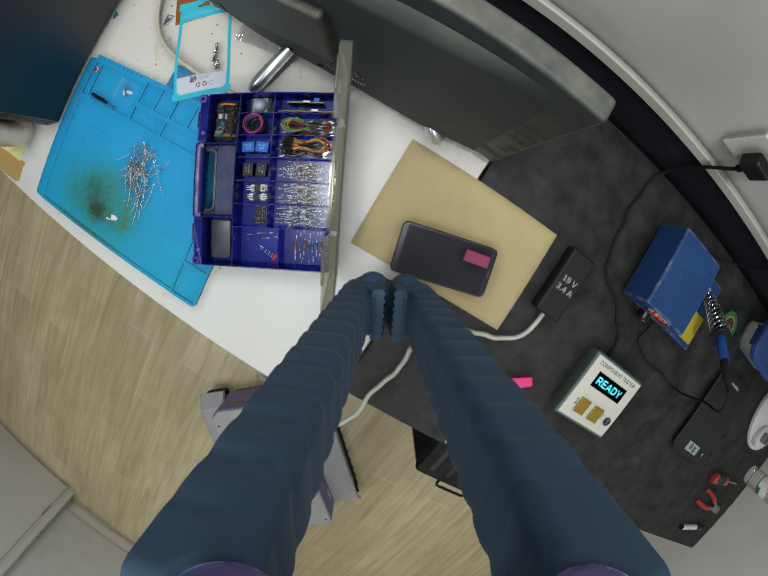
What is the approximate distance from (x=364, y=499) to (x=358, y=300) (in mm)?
1625

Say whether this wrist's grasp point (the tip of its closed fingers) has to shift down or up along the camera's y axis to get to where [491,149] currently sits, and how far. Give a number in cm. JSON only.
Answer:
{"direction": "up", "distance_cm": 18.8}

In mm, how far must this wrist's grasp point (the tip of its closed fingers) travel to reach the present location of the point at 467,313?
327

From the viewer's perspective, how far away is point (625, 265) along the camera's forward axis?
0.58 m

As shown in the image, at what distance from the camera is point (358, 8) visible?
0.820 ft

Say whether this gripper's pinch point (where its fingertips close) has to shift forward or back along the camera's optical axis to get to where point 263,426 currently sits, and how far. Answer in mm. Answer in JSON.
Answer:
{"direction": "back", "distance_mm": 211}

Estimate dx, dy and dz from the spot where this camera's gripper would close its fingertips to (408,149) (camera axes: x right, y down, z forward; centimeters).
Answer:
(3.3, -21.6, 24.4)

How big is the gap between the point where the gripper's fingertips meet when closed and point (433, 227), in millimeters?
294

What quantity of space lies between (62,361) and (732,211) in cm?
242.8

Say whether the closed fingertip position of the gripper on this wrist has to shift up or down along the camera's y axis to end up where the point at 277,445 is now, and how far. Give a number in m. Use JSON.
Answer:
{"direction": "down", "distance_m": 0.024}

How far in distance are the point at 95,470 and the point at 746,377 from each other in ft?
9.05

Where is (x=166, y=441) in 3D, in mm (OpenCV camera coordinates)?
(-1002, 707, 1514)

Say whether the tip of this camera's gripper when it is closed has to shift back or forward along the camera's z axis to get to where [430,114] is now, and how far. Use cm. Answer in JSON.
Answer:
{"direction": "forward", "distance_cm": 13.8}

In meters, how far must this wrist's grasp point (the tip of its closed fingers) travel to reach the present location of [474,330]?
0.34

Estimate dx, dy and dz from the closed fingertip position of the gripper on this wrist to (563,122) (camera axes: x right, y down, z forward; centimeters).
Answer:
(13.7, -14.3, -3.8)

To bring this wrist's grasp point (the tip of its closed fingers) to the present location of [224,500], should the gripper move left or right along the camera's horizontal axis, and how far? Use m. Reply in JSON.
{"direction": "left", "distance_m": 0.033}

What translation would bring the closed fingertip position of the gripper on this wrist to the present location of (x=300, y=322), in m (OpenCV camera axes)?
(-0.134, 0.041, 0.302)

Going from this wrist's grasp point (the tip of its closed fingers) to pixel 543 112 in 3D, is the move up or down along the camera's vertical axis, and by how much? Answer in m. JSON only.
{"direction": "up", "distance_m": 0.153}

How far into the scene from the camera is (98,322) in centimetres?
139.2

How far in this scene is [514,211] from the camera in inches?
22.17
